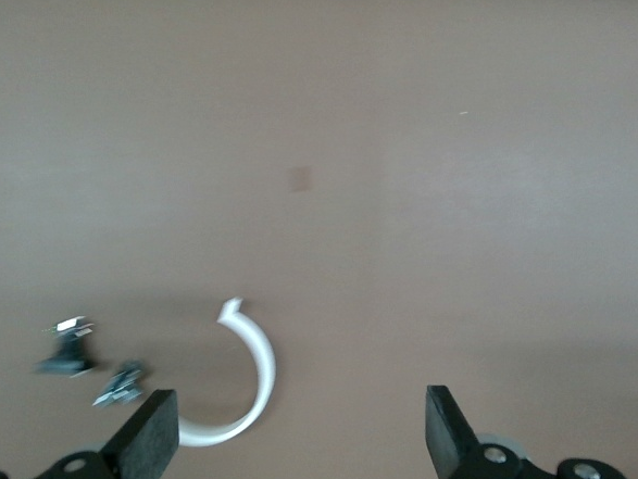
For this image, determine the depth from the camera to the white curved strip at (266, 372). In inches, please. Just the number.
20.0
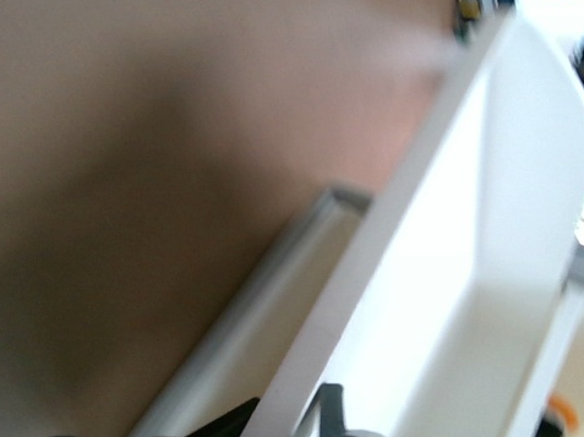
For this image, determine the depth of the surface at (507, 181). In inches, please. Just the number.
10.4
